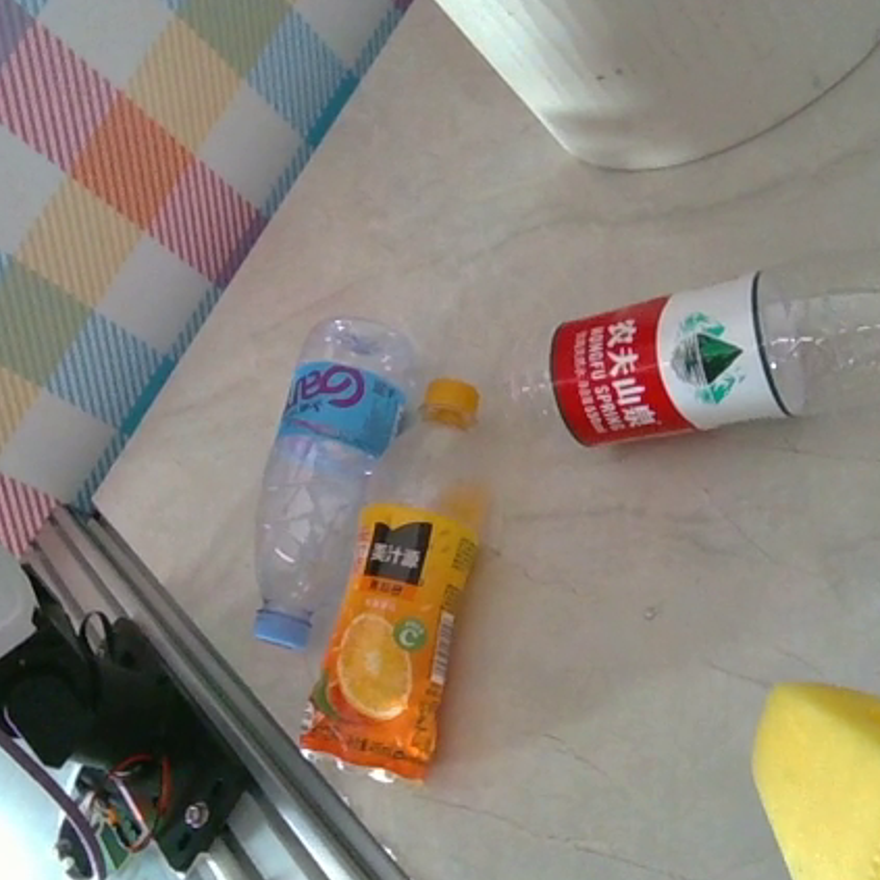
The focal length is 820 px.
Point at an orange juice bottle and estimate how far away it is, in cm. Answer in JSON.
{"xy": [371, 716], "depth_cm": 36.7}
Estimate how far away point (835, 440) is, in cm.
34.0
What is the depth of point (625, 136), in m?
0.460
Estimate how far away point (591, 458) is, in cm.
41.5
